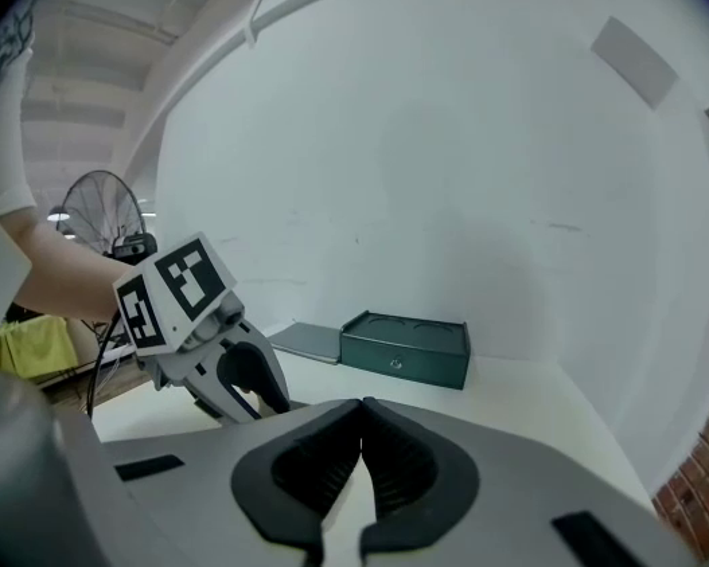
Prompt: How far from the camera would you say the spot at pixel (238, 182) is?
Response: Approx. 66.8 cm

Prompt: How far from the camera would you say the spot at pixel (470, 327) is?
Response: Approx. 42.6 cm

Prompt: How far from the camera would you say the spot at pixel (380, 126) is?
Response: Approx. 44.2 cm

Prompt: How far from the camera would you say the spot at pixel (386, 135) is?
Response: Approx. 44.0 cm

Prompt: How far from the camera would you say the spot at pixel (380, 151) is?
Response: Approx. 45.3 cm

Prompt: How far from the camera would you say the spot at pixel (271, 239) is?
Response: Approx. 63.3 cm

